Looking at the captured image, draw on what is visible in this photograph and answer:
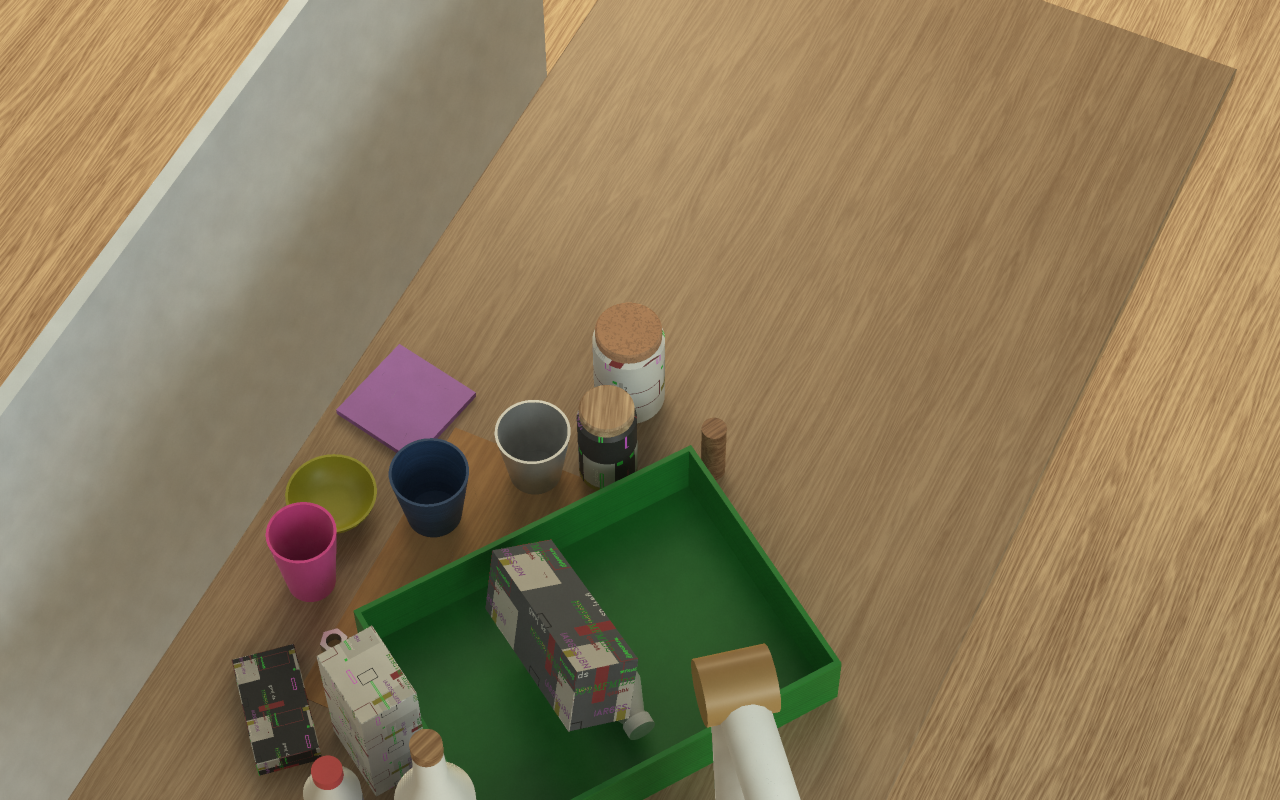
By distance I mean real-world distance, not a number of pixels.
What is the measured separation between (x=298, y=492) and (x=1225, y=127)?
180.9 cm

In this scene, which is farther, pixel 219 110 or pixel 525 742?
pixel 219 110

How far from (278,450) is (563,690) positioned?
1.001 metres

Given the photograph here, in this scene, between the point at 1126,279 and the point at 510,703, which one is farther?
the point at 1126,279

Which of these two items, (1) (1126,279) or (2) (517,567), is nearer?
(2) (517,567)

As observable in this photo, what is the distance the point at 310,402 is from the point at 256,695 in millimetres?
843

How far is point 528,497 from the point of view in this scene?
2.856 m

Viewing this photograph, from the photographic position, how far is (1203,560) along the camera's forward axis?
3619 mm

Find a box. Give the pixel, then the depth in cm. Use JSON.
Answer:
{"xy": [276, 709], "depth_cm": 269.0}

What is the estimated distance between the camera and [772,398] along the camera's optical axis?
2.925 metres

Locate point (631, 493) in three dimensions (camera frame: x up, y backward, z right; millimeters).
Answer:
(-99, -2804, -9)

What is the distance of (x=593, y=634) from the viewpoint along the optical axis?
2569 millimetres

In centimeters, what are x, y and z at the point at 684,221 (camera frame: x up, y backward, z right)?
(20.7, -305.9, 5.2)

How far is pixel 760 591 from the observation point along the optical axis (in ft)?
9.143

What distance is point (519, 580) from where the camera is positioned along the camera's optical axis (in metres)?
2.627

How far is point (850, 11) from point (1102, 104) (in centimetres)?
32.9

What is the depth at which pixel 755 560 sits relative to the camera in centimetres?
275.4

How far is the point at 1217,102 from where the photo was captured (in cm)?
315.2
